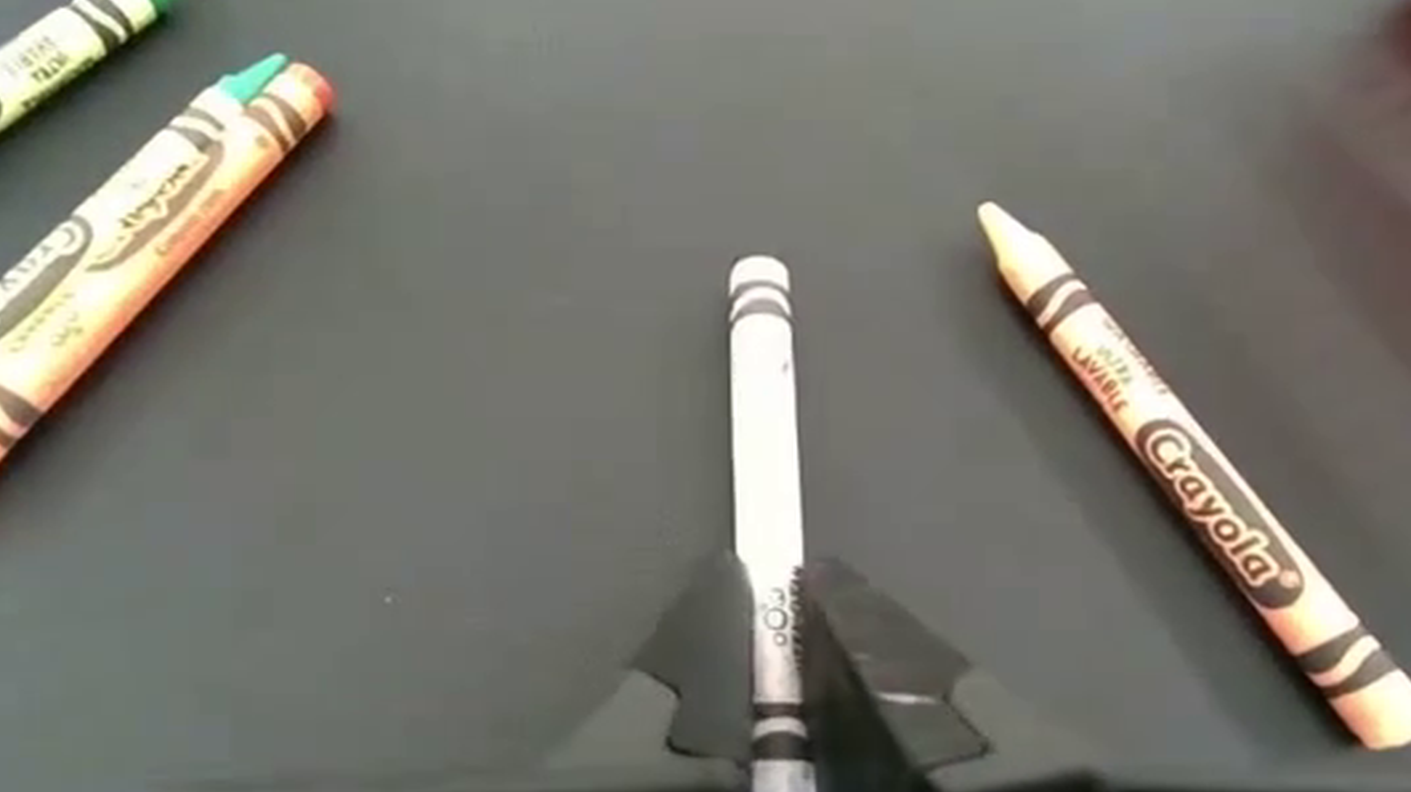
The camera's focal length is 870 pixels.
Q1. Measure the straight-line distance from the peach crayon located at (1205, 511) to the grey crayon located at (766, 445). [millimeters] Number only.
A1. 57

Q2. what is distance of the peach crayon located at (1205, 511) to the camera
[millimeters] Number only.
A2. 111

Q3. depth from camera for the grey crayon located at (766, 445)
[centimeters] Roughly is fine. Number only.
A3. 11

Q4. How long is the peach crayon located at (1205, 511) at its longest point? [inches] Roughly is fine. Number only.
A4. 3

